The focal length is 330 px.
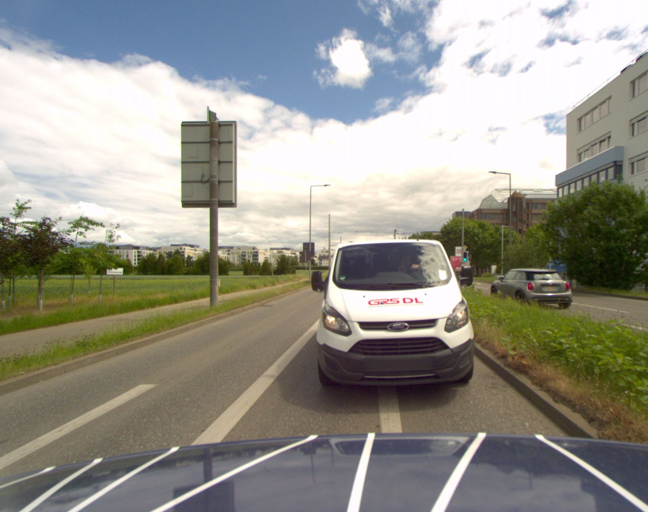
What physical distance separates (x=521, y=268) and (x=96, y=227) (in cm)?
3024

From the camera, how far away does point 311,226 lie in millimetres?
34831

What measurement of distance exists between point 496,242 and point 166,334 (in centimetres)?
6823

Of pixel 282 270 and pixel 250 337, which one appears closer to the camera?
pixel 250 337

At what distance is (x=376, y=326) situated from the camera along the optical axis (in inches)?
134

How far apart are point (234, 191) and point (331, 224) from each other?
45446 mm

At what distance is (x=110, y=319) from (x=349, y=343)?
1663 cm

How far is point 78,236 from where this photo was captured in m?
21.7

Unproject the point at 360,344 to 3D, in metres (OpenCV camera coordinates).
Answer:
(0.40, 0.92, 3.33)

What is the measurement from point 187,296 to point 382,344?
22941mm

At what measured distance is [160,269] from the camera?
76.9 metres

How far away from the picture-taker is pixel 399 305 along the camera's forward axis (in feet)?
12.1

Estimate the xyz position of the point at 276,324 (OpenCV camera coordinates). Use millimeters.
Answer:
(-1338, 2082, 10053)

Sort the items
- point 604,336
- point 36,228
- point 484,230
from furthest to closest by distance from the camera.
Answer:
point 484,230 > point 36,228 > point 604,336

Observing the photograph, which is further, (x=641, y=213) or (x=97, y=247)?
(x=97, y=247)

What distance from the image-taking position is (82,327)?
14.4m

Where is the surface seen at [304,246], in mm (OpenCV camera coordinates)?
(-1691, -930, 35164)

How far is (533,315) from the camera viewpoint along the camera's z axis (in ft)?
21.6

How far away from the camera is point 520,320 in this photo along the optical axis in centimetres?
660

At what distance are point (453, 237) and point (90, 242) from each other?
6758cm

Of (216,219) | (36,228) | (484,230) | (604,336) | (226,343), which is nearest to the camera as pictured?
(604,336)

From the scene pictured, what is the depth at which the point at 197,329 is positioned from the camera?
9393 mm

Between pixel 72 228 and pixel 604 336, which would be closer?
pixel 604 336
